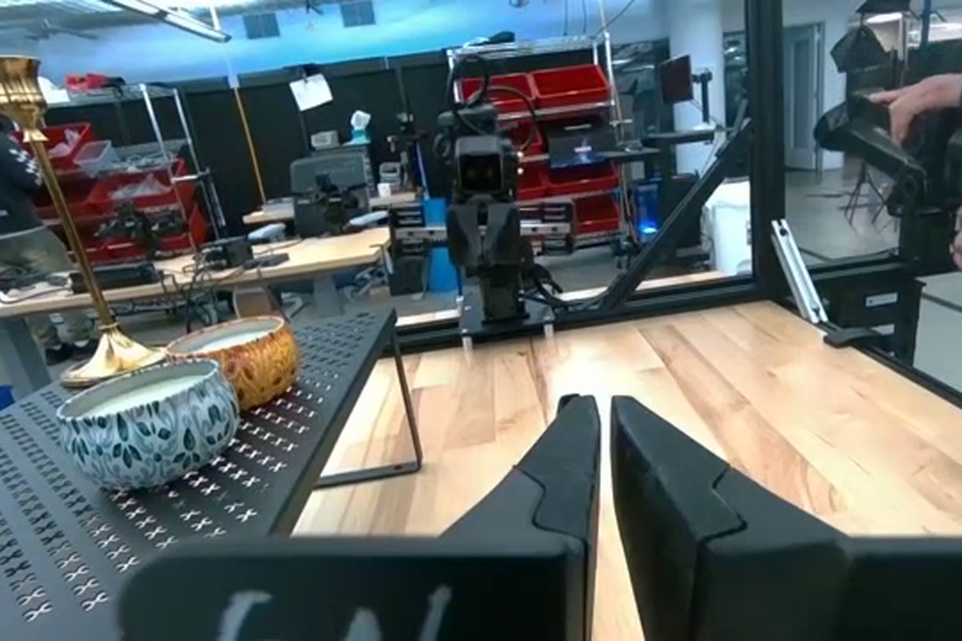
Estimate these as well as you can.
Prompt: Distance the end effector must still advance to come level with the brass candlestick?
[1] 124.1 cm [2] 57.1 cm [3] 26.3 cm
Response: [3]

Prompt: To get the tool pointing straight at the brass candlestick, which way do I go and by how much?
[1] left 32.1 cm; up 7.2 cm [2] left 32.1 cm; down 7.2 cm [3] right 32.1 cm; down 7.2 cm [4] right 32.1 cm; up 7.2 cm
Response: [1]

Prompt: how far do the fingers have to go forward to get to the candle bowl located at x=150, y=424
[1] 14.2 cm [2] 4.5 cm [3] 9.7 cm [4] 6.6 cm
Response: [3]

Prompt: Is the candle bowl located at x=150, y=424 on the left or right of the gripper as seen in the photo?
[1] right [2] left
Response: [2]

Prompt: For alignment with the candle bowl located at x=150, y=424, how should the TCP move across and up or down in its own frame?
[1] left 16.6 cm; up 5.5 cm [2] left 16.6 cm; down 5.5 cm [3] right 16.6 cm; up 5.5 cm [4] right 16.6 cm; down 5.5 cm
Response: [2]

